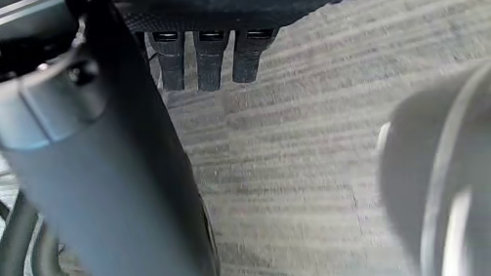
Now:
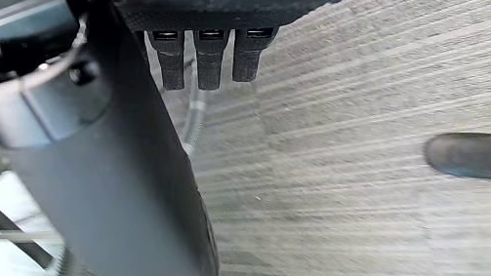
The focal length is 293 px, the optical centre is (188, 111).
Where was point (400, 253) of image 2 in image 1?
[332, 221]
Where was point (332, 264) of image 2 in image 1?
[274, 232]
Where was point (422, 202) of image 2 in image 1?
[352, 174]
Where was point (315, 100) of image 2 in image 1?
[268, 82]
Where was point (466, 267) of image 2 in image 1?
[388, 235]
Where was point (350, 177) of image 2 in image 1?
[294, 152]
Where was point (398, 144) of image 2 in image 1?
[335, 122]
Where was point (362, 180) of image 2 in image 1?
[304, 155]
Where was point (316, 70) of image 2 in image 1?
[271, 55]
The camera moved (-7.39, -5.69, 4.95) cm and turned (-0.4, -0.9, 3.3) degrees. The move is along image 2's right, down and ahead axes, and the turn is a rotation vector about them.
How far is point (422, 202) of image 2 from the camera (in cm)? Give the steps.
In image 1: (352, 174)
Lens distortion: small
Without the rotation = (352, 174) rotated by (0.4, 0.9, -3.3) degrees = (361, 163)
Shift in x = 361 - 422 = -61 px
Pixels from centre = 361 - 188 = 173 px
Depth = (focal length * move right - pixels from centre * move ahead) / shift = (293 * (-7.39) - 173 * 4.95) / (-61) = (-2165.27 - 856.35) / (-61) = -3021.62 / (-61) = 49.5 cm
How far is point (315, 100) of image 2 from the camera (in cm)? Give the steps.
In image 1: (268, 82)
Lens distortion: small
Without the rotation = (268, 82) rotated by (0.4, 0.9, -3.3) degrees = (271, 75)
Shift in x = 271 - 315 = -44 px
Pixels from centre = 271 - 188 = 83 px
Depth = (focal length * move right - pixels from centre * move ahead) / shift = (293 * (-7.39) - 83 * 4.95) / (-44) = (-2165.27 - 410.85) / (-44) = -2576.12 / (-44) = 58.5 cm
